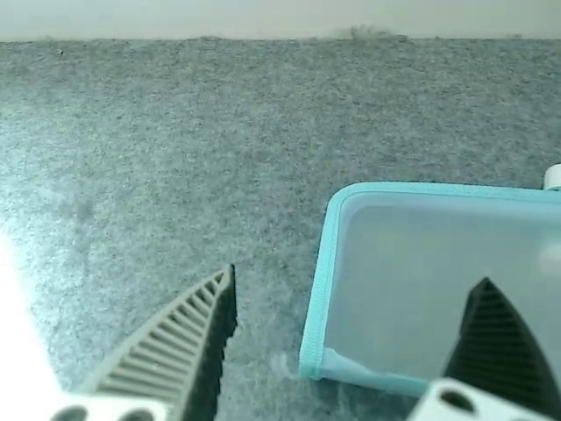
Q: Report the depth value at the spot at pixel (x=184, y=249).
A: It's 24.8 centimetres away.
Q: Report the depth value at the spot at pixel (x=198, y=335).
A: It's 9.6 centimetres away.
Q: Report the depth value at the spot at pixel (x=21, y=101).
A: It's 34.0 centimetres away.
Q: Report the depth value at the spot at pixel (x=169, y=59).
A: It's 36.9 centimetres away.
